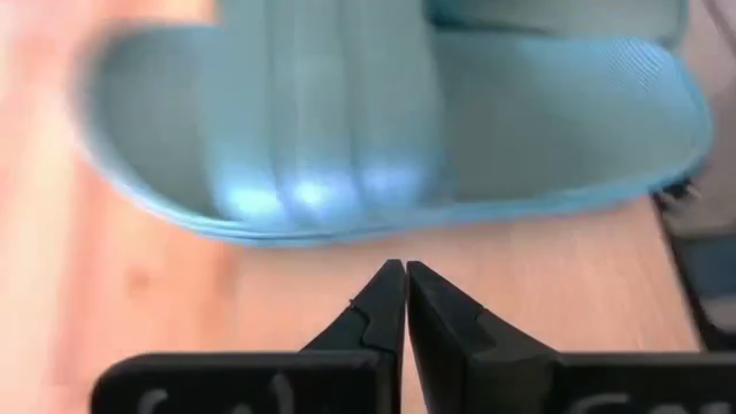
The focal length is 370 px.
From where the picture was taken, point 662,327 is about 31.1 cm away.
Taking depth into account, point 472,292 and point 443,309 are 24.9 cm apart.
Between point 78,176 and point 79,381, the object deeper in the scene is point 78,176.
